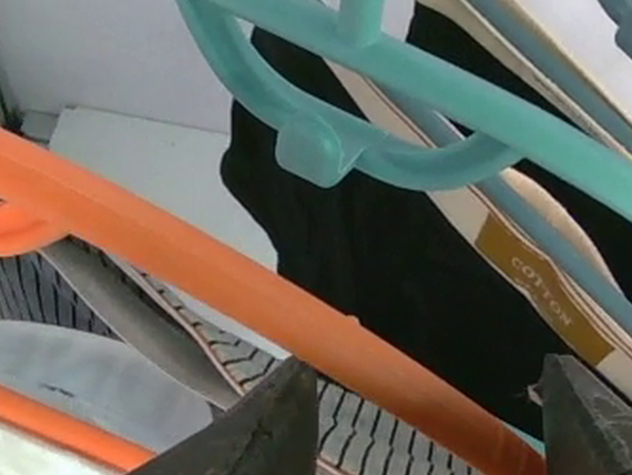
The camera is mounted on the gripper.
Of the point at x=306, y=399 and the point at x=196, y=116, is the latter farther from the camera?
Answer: yes
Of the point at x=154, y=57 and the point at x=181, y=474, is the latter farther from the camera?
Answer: no
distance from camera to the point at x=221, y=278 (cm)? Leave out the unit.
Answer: 11.7
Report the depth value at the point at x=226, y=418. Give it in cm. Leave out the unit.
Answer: 11.2
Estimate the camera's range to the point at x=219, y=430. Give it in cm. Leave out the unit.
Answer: 10.7
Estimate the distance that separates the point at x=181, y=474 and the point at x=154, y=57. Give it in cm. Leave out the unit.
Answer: 60.9
